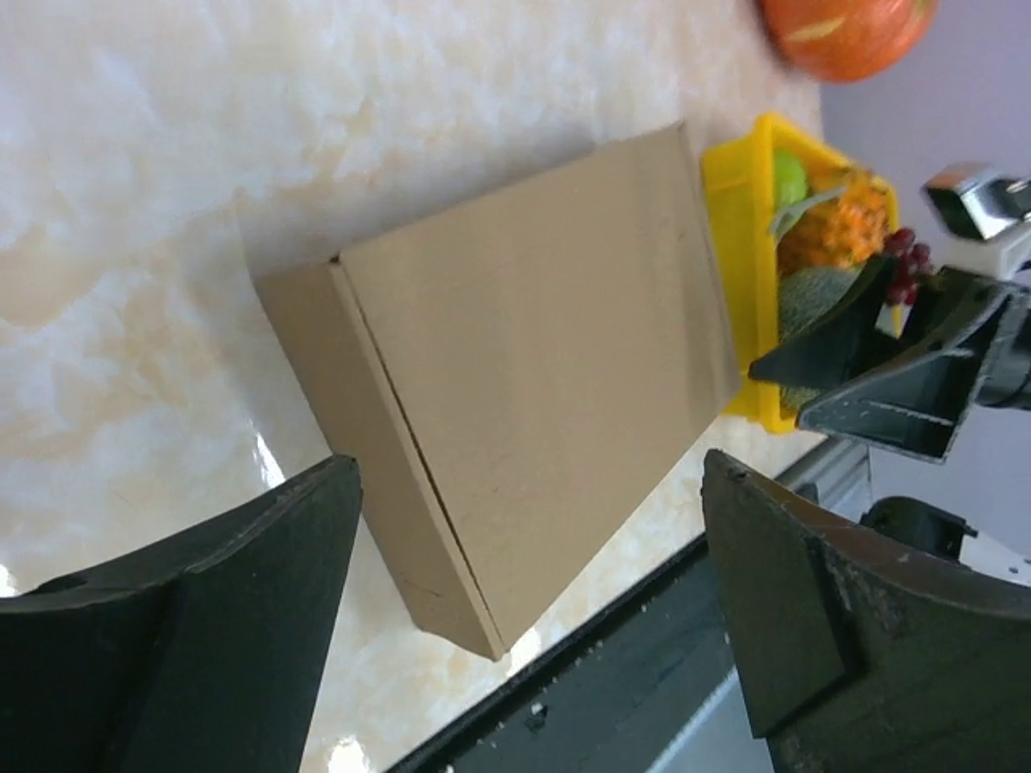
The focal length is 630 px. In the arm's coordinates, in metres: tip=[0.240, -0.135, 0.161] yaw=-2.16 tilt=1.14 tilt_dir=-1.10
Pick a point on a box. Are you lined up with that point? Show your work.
Box: pixel (532, 371)
Spot straight below the gripper: (260, 447)
Offset right in the picture ≈ 0.096 m
Offset up in the picture ≈ 0.033 m
Picture right, in the arm's axes = (cos(yaw), sin(yaw)) = (cos(-2.16), sin(-2.16)) = (-0.556, -0.831)
Picture up, in the arm's axes = (-sin(yaw), cos(yaw)) = (0.831, -0.556)
Move = offset right * picture right + offset up * picture up = 0.096 * (-0.556, -0.831) + 0.033 * (0.831, -0.556) = (-0.026, -0.098) m
Goal = tip + move = (0.240, -0.135) + (-0.026, -0.098) = (0.214, -0.233) m
Length of the move = sqrt((-0.026)^2 + (-0.098)^2) = 0.101 m
Lined up (within 0.02 m)? 0.101 >= 0.02, so no
